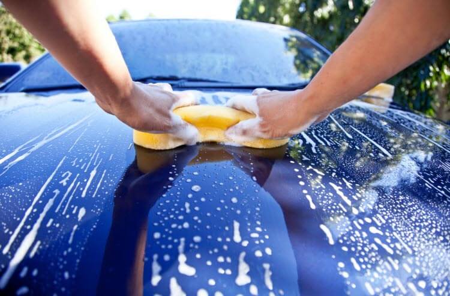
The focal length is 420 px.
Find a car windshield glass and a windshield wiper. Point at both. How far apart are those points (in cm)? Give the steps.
Car windshield glass: at (202, 53), depth ≈ 168.3 cm
Windshield wiper: at (242, 86), depth ≈ 153.6 cm
Offset across the image ≈ 21.9 cm
Depth offset = 168.3 - 153.6 = 14.7 cm
Total distance = sqrt(offset across the image^2 + depth offset^2) = sqrt(21.9^2 + 14.7^2) = 26.4 cm
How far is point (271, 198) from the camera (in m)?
0.858
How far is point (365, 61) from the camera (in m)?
0.888
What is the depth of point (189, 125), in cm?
106.3
